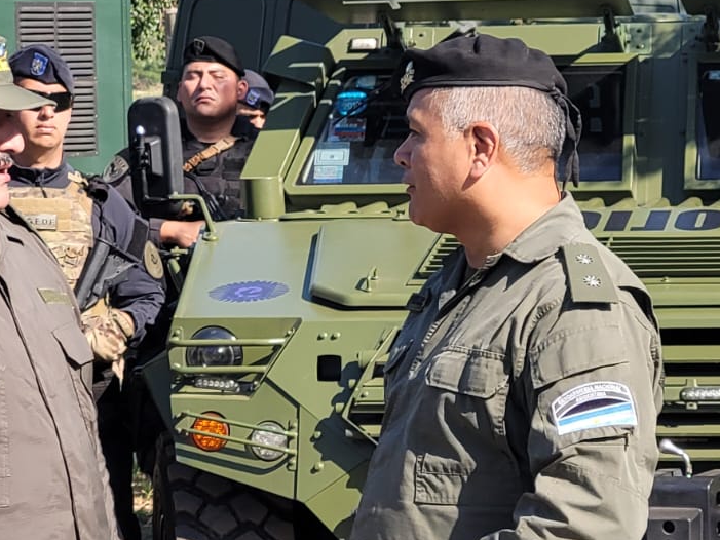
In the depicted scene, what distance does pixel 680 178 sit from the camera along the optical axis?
5.88 meters

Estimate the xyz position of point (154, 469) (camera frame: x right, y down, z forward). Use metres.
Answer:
(-0.57, 0.55, 5.48)

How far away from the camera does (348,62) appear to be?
247 inches

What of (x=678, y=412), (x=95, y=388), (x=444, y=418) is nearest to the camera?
(x=444, y=418)

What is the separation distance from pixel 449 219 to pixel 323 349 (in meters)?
2.08

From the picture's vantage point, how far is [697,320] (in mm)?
4661

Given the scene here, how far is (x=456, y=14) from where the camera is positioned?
6295mm

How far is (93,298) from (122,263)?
0.18m

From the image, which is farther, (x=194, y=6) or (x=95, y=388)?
(x=194, y=6)

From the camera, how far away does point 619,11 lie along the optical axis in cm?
609

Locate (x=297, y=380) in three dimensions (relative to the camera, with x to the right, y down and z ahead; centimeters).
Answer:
(-15, 27, 474)

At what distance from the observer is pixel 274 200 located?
5.97m

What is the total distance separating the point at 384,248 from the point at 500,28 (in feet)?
4.65

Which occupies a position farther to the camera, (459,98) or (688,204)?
(688,204)

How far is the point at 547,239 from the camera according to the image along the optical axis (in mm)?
2655

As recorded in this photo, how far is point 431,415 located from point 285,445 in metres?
2.10

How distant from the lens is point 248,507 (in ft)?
16.2

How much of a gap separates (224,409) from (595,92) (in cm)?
193

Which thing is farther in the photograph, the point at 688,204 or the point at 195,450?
the point at 688,204

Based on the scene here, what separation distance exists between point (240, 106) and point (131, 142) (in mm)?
1259

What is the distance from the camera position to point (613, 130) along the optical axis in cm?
603

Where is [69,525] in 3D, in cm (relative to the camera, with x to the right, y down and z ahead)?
(-45, 39, 307)

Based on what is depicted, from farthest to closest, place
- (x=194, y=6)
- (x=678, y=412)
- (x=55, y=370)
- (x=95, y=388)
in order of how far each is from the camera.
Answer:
(x=194, y=6), (x=95, y=388), (x=678, y=412), (x=55, y=370)
